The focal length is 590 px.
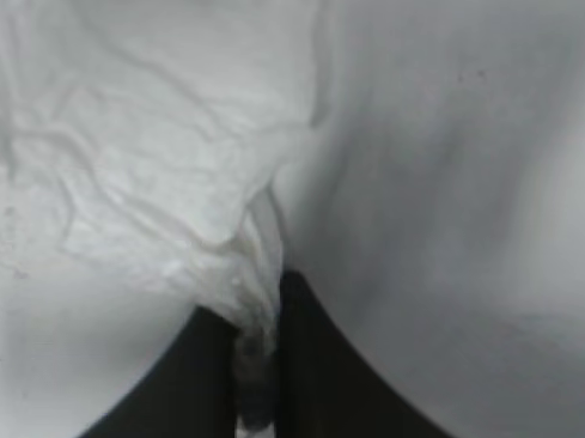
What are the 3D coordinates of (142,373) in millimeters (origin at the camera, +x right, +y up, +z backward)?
(-32, -33, -125)

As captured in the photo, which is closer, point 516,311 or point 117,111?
point 117,111

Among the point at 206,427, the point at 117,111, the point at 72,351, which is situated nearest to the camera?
the point at 206,427

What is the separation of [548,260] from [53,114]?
3.84 inches

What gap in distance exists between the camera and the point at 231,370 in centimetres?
9.4

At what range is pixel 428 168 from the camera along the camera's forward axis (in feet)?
0.36

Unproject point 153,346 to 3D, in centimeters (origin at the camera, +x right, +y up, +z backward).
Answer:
(-2.9, -2.6, -12.2)

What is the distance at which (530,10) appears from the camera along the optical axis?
0.10 metres

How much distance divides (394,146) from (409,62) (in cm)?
1.5

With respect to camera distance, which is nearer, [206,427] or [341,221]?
[206,427]

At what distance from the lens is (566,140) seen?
10.9 cm

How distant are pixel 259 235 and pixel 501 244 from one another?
0.05 metres

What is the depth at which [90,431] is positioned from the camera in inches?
2.71

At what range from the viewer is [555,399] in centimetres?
13.7

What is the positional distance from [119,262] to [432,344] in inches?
2.64

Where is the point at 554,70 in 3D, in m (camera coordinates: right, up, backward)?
(0.045, 0.025, -0.103)

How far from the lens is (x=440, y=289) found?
4.76 inches

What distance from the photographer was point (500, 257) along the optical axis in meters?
0.12

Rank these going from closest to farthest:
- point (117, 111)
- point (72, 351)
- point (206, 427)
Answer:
point (206, 427) < point (117, 111) < point (72, 351)

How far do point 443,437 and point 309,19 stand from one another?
65 mm

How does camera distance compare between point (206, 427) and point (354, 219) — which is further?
point (354, 219)

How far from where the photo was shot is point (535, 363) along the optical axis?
13.2 cm
